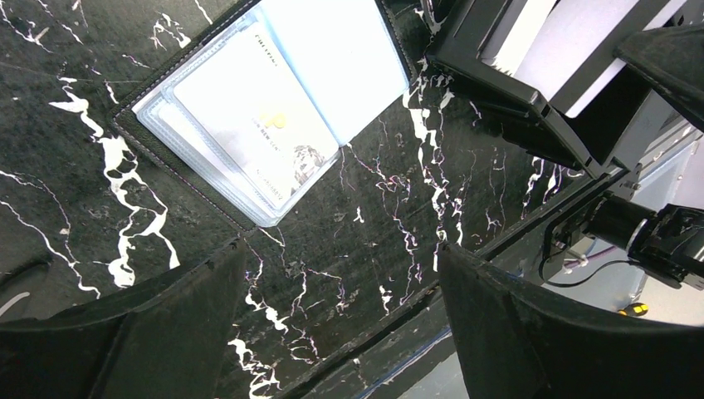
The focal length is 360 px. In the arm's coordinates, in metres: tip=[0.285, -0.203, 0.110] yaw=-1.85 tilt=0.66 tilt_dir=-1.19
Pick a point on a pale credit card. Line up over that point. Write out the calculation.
Pale credit card: at (242, 96)
Going straight down, the gripper lands at: (274, 181)
Gap right in the image ~ -0.011 m
Gap up in the image ~ 0.049 m
Image right, in the arm's axes = (cos(yaw), sin(yaw)) = (cos(-1.85), sin(-1.85)) = (-0.276, -0.961)
Image up, in the arm's axes = (-sin(yaw), cos(yaw)) = (0.961, -0.276)
Move = gap right * image right + gap up * image up = -0.011 * (-0.276, -0.961) + 0.049 * (0.961, -0.276) = (0.050, -0.003) m
Target = tip + move = (0.285, -0.203) + (0.050, -0.003) = (0.335, -0.206) m
Length of the move = sqrt(0.050**2 + (-0.003)**2) = 0.050 m
Lined up before moving (within 0.02 m)? 0.050 >= 0.02, so no
